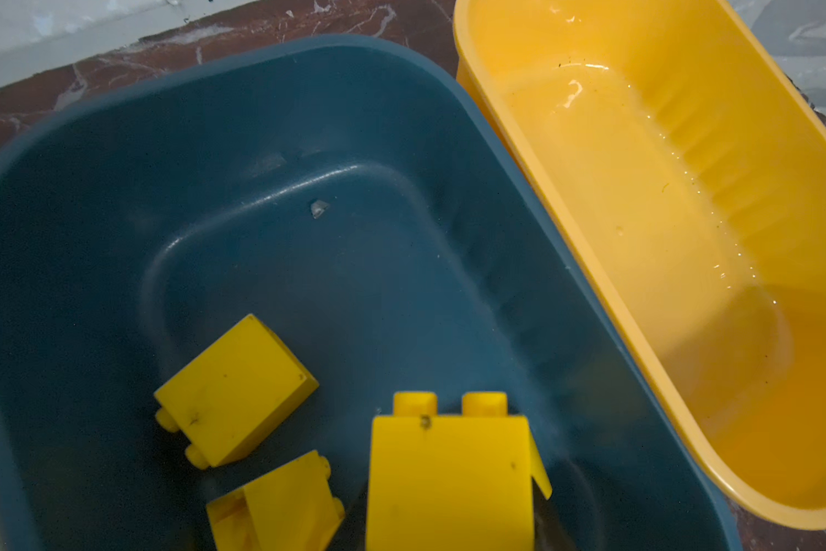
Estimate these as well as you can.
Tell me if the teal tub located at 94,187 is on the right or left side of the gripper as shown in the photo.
left
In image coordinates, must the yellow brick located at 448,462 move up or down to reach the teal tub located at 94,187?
up
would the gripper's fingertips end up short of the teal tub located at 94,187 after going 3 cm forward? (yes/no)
yes
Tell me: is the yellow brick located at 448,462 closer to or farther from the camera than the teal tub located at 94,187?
closer
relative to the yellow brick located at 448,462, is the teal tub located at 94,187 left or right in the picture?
left
